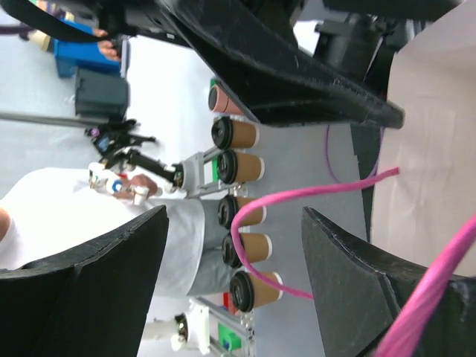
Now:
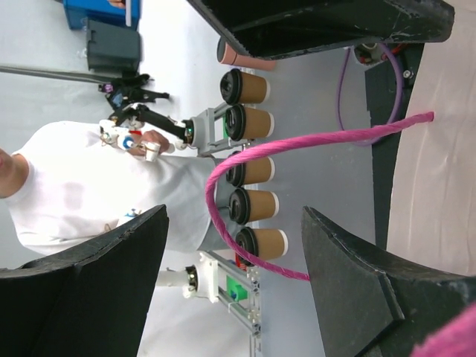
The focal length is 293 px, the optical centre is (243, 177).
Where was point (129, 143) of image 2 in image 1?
[118, 186]
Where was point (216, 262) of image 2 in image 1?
[207, 308]
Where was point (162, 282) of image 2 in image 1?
[149, 335]
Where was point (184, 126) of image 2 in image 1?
[174, 169]
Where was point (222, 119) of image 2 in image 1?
[211, 163]
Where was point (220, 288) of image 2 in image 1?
[212, 337]
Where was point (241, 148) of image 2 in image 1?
[231, 191]
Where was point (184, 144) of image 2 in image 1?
[174, 188]
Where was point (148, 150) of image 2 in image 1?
[136, 194]
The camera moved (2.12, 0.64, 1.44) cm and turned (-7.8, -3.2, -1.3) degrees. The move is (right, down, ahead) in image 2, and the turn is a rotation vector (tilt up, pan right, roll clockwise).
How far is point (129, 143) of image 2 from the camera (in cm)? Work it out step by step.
Match in image 1: (118, 186)
Lens distortion: small
Corrected for the turn = (118, 186) rotated by (7.8, 3.2, 1.3) degrees = (137, 144)
Parallax in x = 137 − 129 = 8 px, too small to triangulate
Depth ≈ 101.6 cm
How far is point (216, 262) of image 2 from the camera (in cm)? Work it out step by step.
Match in image 1: (207, 308)
Lens distortion: small
Corrected for the turn = (207, 308) rotated by (7.8, 3.2, 1.3) degrees = (223, 261)
Parallax in x = 223 − 216 = 7 px, too small to triangulate
Depth ≈ 105.0 cm
